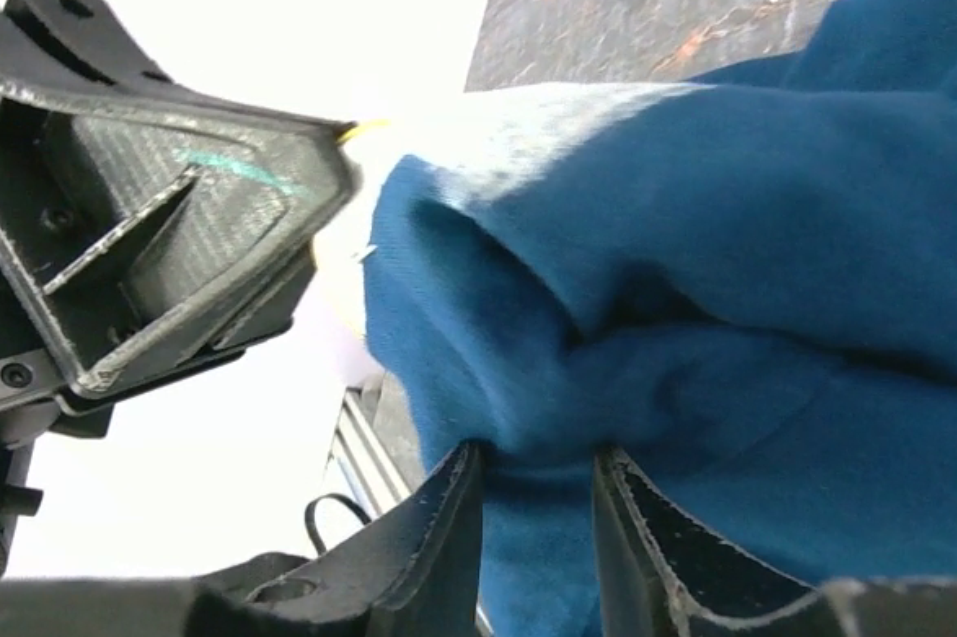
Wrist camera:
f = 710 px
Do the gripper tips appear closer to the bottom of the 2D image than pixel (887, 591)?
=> No.
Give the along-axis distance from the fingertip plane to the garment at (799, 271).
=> 1.6 centimeters ahead.
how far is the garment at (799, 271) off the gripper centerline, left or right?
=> Around 4.9 centimeters to the right.
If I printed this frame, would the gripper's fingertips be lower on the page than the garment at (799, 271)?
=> Yes.
